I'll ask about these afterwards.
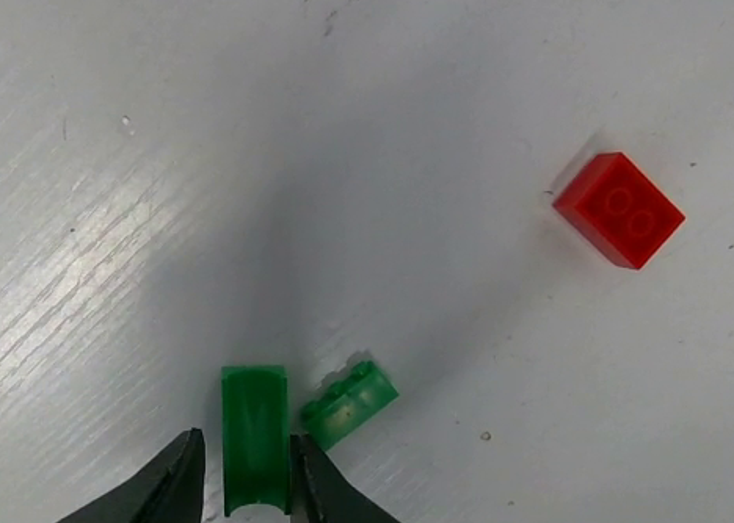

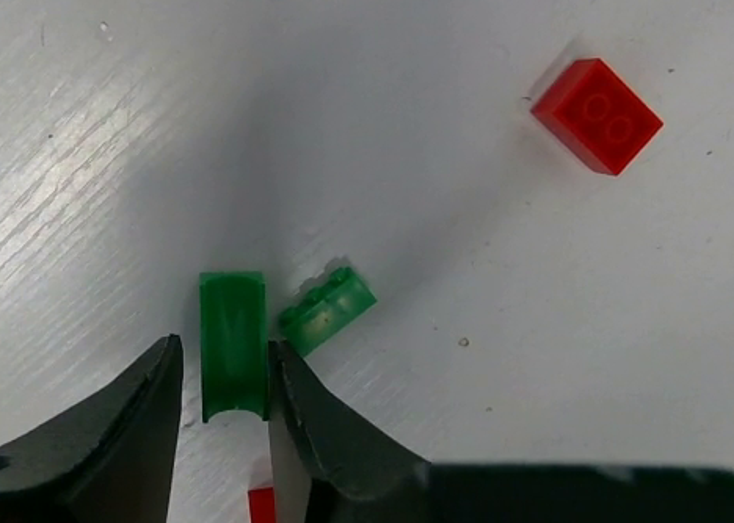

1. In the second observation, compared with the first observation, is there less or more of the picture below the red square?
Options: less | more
more
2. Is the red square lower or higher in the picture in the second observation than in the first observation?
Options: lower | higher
higher
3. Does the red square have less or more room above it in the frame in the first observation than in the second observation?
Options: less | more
more
